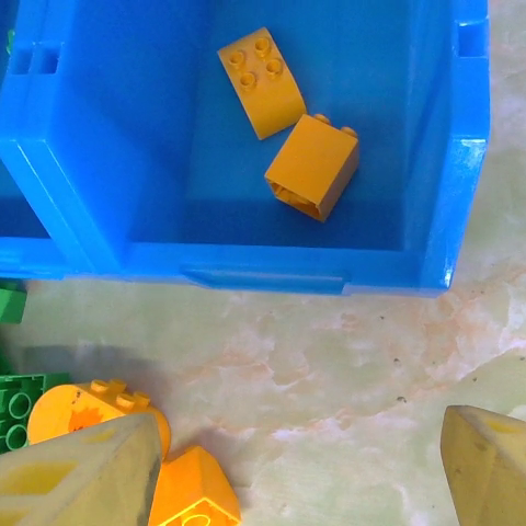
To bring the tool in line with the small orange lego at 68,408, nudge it left.
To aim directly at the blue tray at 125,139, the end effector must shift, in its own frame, up.
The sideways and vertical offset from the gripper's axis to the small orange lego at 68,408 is 11.1 centimetres left and 7.9 centimetres down.
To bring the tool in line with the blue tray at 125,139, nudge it left.
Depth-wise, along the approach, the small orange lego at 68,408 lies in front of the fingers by 8.9 centimetres.
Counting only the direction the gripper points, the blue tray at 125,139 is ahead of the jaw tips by 12.4 centimetres.
